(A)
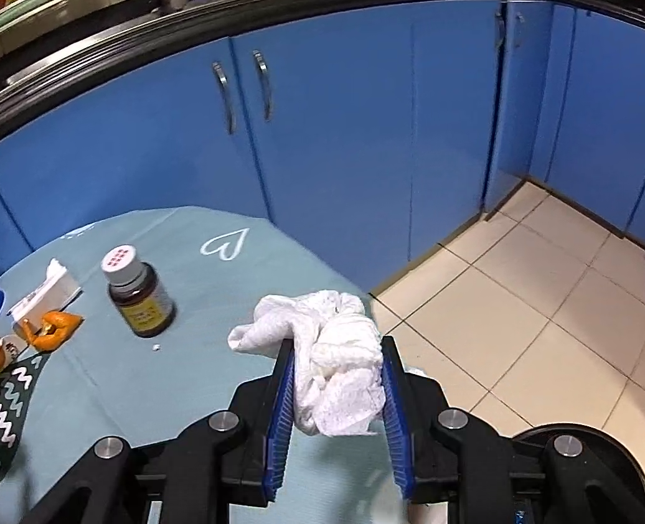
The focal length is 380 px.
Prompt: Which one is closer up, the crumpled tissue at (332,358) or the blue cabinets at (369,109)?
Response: the crumpled tissue

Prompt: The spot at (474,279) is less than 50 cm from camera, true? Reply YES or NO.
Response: NO

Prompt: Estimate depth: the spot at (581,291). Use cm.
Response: approx. 96.9 cm

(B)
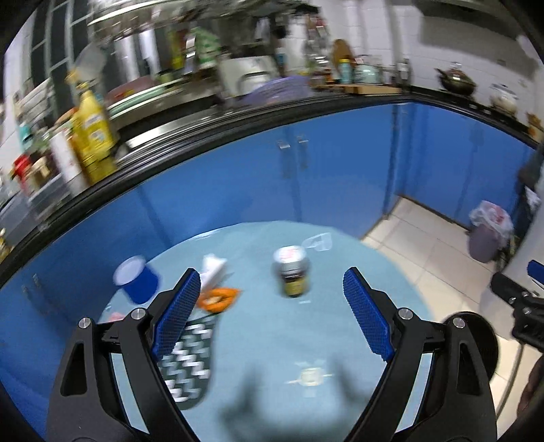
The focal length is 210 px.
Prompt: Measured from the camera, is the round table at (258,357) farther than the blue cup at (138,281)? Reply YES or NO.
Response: NO

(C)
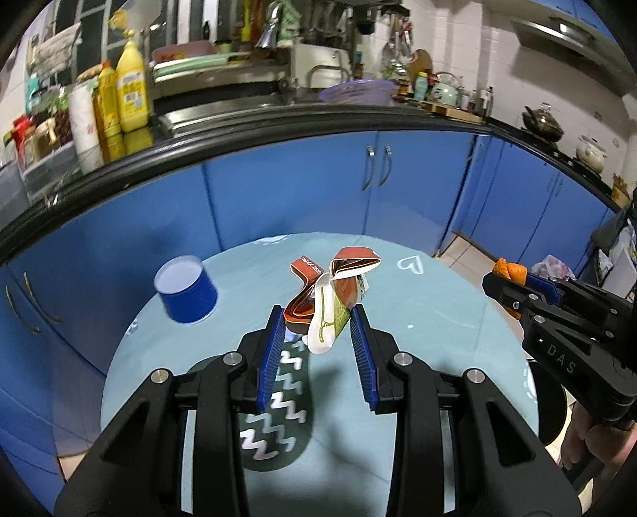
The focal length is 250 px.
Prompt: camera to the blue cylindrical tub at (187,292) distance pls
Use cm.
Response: approx. 25.7 cm

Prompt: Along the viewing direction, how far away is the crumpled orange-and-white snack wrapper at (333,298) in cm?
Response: approx. 10.4 cm

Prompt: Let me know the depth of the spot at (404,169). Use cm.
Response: approx. 62.3 cm

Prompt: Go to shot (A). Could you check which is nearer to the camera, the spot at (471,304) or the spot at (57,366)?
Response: the spot at (57,366)

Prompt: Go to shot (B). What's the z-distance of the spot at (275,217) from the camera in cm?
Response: approx. 59.9 cm

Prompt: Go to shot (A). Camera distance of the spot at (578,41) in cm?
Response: approx. 86.4 cm

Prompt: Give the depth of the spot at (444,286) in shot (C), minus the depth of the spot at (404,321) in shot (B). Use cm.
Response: 27.6 cm

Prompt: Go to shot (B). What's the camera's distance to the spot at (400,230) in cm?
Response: approx. 114.3 cm

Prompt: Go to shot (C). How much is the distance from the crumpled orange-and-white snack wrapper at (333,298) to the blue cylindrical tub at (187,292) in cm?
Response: approx. 22.1 cm

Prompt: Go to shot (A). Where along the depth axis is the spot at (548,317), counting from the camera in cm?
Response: approx. 93.2 cm

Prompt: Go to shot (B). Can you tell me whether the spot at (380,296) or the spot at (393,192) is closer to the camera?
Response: the spot at (380,296)

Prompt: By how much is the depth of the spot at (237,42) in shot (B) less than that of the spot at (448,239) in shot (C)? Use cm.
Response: 57.7 cm

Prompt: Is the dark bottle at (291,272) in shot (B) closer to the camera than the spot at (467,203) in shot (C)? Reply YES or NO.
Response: YES

